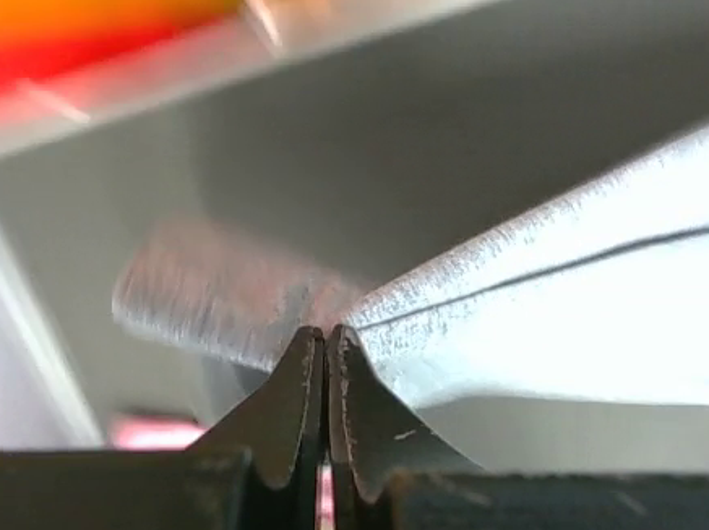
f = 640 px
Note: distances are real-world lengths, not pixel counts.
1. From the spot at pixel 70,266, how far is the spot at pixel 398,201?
distance from the spot at pixel 70,266 to the spot at pixel 398,201 is roughly 18.9 cm
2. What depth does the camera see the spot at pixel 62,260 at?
The estimated depth of the spot at pixel 62,260 from the camera is 35.1 cm.
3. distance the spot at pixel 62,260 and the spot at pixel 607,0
The spot at pixel 607,0 lies at a distance from the spot at pixel 62,260 of about 30.7 cm.
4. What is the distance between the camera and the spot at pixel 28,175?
In this image, the depth of the spot at pixel 28,175 is roughly 33.5 cm.
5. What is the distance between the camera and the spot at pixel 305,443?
The range from the camera to the spot at pixel 305,443 is 8.1 cm.
